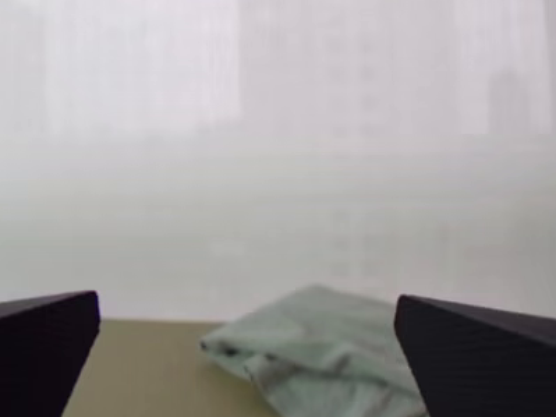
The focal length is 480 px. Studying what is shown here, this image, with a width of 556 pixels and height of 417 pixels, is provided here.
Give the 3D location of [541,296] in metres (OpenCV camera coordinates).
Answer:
(0.379, 0.129, 0.607)

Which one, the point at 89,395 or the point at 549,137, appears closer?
the point at 89,395

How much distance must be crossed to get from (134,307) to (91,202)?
0.15 m

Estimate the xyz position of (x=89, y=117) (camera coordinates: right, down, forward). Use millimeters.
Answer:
(-240, -115, 572)

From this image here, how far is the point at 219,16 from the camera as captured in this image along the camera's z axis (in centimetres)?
55.5

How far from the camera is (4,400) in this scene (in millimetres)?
66

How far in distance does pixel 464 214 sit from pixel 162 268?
1.296 ft

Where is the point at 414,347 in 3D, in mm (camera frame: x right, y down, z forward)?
(30, 30, 98)

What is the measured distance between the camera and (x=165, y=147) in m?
0.58

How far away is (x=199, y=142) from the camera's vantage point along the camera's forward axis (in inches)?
22.70

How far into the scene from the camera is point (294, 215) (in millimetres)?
588

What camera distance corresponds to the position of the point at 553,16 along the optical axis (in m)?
0.56

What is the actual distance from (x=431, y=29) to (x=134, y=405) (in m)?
0.54

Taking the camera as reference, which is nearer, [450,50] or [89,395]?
[89,395]

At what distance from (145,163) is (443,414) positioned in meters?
0.54

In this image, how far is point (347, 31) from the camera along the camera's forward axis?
1.833 ft

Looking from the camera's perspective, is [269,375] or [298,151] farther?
[298,151]

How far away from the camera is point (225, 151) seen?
22.76 inches

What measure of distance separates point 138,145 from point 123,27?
0.510 feet

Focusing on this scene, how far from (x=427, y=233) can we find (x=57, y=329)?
559 millimetres

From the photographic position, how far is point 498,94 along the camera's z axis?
57.2 cm
